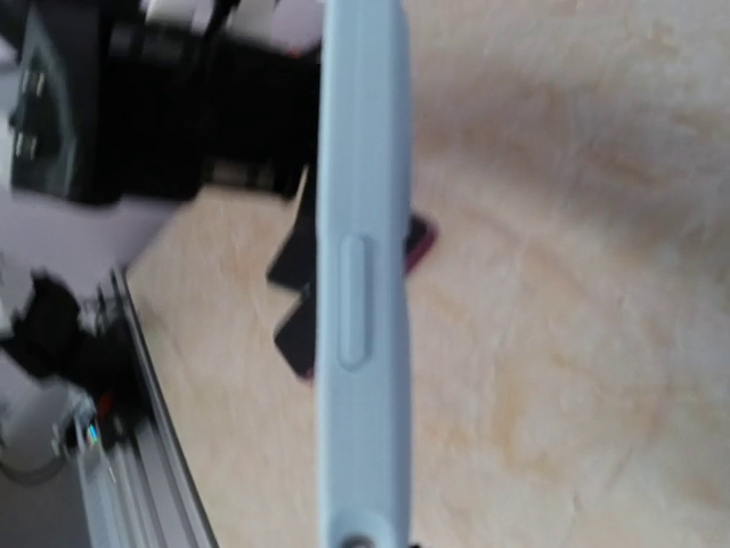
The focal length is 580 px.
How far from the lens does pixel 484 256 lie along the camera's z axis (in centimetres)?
38.6

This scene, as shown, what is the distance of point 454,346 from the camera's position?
1.184ft

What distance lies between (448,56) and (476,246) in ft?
0.802

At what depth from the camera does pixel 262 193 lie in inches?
9.81

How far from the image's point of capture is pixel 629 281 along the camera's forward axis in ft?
1.014

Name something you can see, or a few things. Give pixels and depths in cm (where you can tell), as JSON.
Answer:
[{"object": "long side button", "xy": [354, 303], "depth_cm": 7.5}, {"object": "light blue case", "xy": [359, 171]}]

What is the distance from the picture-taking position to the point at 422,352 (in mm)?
374

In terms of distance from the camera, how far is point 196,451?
46.0 cm

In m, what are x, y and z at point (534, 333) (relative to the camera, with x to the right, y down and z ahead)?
(0.102, 0.035, 0.330)

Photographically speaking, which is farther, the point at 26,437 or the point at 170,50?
the point at 26,437

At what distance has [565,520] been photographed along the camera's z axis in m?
0.262

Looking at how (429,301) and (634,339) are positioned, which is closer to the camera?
(634,339)

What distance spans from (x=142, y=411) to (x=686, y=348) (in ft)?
1.552

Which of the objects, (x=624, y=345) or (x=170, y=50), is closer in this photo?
(x=170, y=50)

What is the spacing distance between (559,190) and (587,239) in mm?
49

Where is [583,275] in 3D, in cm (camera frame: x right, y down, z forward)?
(13.2, 0.1, 33.0)

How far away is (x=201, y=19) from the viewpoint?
8.89 inches

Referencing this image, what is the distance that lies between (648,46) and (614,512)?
330 millimetres
